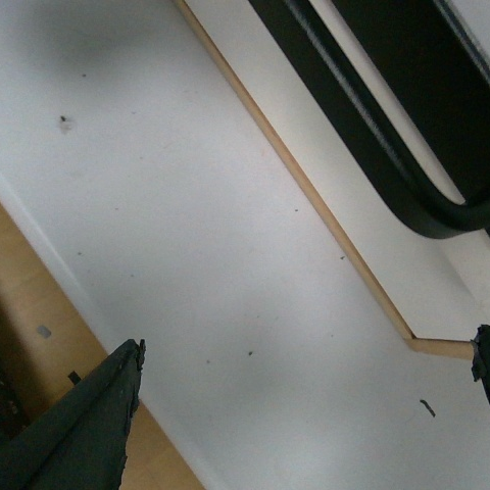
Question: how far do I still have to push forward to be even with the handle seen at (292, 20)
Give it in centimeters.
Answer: Roughly 5.5 cm.

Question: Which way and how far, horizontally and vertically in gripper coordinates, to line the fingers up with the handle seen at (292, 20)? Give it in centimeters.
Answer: 0.2 cm to the right, then 6.9 cm up.

